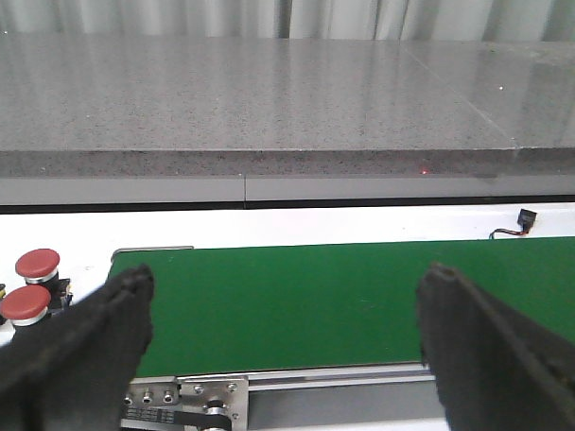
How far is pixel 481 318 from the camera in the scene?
0.088 m

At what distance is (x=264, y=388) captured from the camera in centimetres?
36.3

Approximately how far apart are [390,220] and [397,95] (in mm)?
273

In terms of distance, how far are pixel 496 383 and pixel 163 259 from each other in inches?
16.02

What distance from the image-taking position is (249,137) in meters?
0.636

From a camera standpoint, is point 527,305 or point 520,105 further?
point 520,105

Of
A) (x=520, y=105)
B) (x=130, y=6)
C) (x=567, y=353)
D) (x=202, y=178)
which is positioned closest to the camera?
(x=567, y=353)

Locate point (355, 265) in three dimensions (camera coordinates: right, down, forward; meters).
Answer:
(0.066, 0.049, 0.459)

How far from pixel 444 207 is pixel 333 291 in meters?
0.326

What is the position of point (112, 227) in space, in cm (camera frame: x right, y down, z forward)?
(-23.0, 1.5, 61.4)

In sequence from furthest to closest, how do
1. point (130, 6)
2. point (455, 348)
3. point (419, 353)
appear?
point (130, 6), point (419, 353), point (455, 348)

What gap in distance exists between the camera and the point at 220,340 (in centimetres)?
37.7

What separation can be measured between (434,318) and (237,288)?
0.334 metres

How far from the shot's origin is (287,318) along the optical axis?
0.400m

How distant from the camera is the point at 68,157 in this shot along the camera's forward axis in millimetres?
590

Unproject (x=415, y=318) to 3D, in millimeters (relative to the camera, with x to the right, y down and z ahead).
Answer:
(110, 87, 403)

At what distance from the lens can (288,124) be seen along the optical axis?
68.2cm

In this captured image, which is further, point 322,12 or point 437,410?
point 322,12

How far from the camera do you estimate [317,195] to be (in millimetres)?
669

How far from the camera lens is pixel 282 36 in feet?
3.769

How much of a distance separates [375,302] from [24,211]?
49.7 centimetres

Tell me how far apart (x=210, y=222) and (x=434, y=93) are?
0.475 meters
